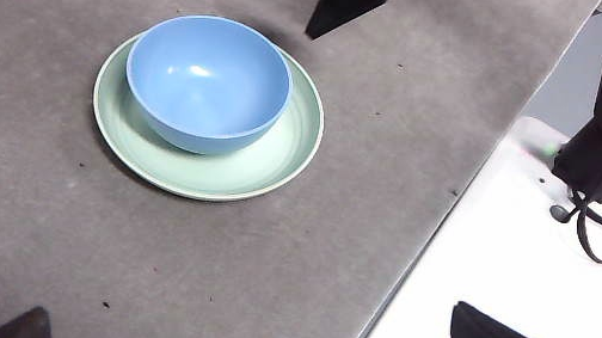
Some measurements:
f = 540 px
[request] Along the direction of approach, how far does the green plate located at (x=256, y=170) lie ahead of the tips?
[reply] 33.7 cm.
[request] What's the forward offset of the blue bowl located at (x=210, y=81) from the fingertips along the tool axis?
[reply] 40.7 cm.
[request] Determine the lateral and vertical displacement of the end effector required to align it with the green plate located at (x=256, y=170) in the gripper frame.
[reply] 0.2 cm to the right, 7.7 cm down.
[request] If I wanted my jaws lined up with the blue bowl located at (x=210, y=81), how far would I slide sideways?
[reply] 4.0 cm to the left.
